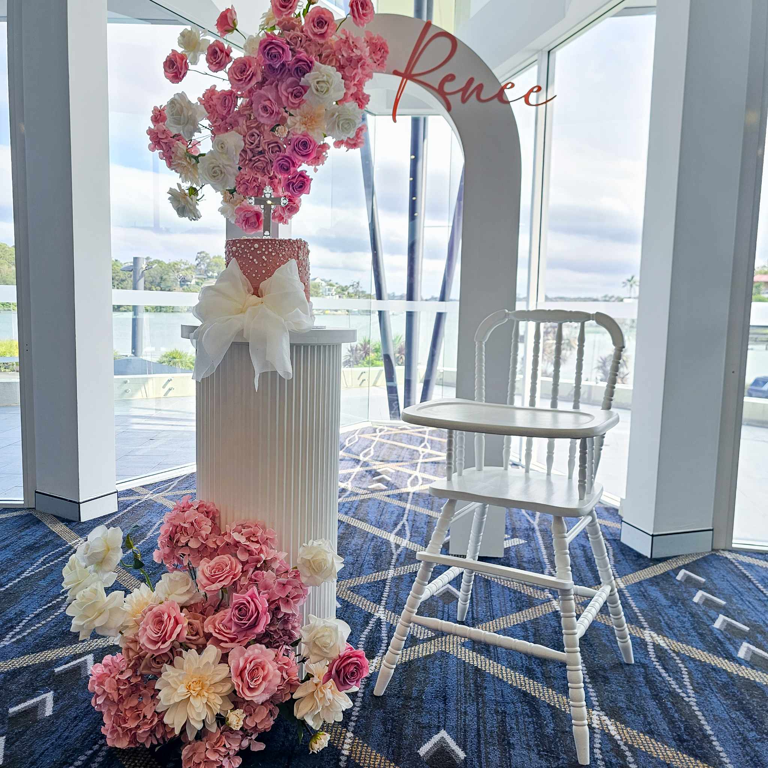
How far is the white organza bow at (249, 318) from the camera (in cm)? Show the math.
Endpoints: (288, 261), (288, 379)
Actual size: about 27.7 cm
Size in pixels = 379 - 261 = 118 px
Focal length: about 570 px
Distance from the camera = focal length * actual size / size in pixels = 570 * 27.7 / 118 = 133.8 cm
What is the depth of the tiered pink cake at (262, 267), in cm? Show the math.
Endpoints: (225, 264), (309, 264)
Actual size: about 21.3 cm
Size in pixels = 309 - 225 = 84 px
Distance from the camera = focal length * actual size / size in pixels = 570 * 21.3 / 84 = 144.5 cm
